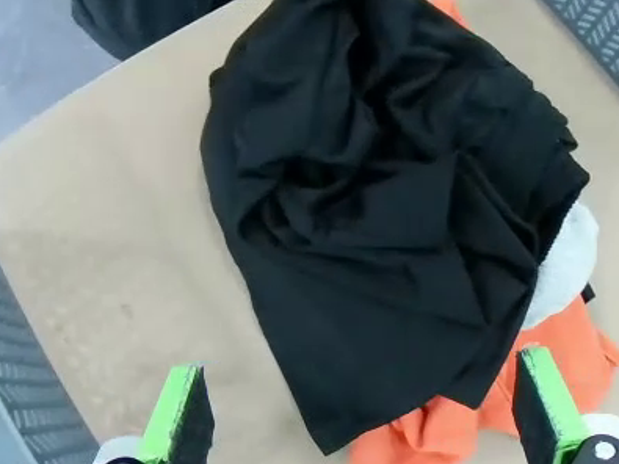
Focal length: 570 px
Q1. Depth ordering question: the point at <82, 76> in front of the point at <295, 455> relative to the camera?
A1. nope

Q2. Judging by depth only, is the point at <369, 293> nearer to the viewer than the point at <312, 435>?
A2. yep

Q3. is the point at <447, 104> closer than 67 cm to the camera
A3. yep

Q4. Give the depth of the point at <478, 177> relative to the camera.
A4. 27.8 cm

Q5. How far from the camera would you say the point at <522, 309> is?
A5. 27.6 cm

